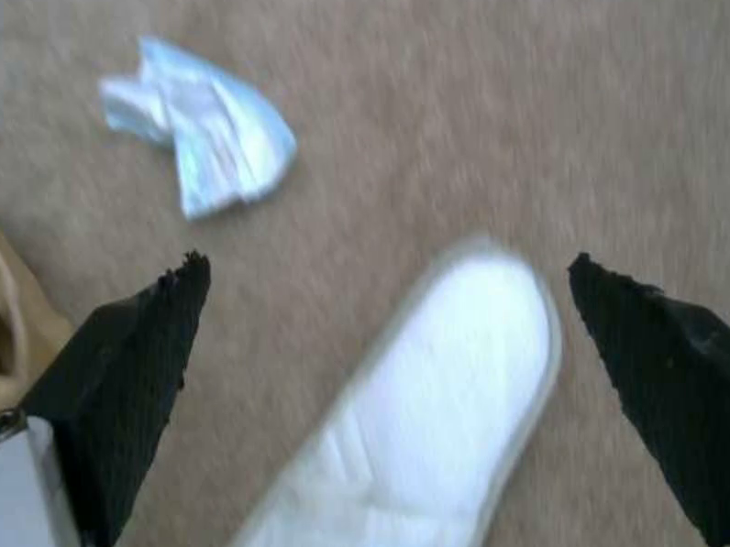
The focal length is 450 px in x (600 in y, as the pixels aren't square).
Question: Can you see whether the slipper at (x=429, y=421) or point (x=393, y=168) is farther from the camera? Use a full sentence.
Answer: Looking at the slipper at (x=429, y=421) and point (x=393, y=168), the one further back is point (x=393, y=168).

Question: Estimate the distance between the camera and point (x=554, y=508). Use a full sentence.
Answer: From the lens, point (x=554, y=508) is about 23.1 cm away.

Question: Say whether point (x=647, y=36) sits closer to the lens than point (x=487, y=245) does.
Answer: nope

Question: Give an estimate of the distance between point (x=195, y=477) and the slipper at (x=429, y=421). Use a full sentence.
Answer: The 3D distance between point (x=195, y=477) and the slipper at (x=429, y=421) comes to 13.0 cm.

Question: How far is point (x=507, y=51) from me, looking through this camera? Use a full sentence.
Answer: The distance between the camera and point (x=507, y=51) comes out to 34.6 cm.

